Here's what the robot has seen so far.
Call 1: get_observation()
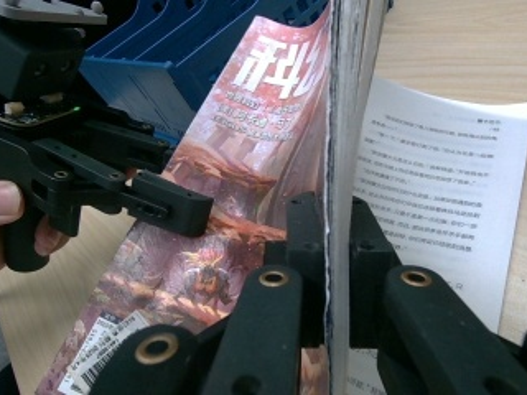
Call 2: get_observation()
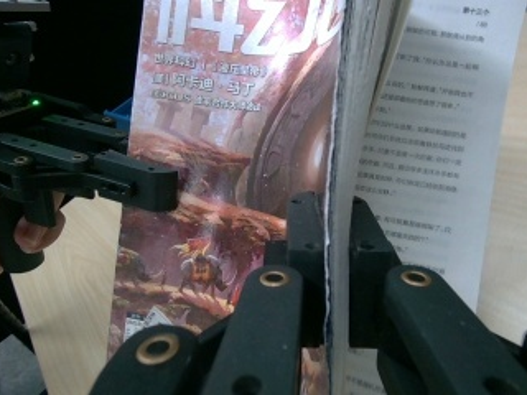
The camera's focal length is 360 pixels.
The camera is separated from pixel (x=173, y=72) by 18.5 centimetres.
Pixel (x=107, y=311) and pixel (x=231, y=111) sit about 24.1 centimetres from each other.
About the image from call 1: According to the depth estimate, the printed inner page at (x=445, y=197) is 19.4 centimetres from the camera.
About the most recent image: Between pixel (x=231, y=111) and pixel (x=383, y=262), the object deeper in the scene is pixel (x=231, y=111).
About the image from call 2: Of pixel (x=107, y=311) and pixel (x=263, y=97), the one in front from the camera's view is pixel (x=263, y=97).
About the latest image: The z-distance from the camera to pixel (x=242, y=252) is 18.5 centimetres.
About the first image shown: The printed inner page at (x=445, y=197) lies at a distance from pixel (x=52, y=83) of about 22.9 centimetres.
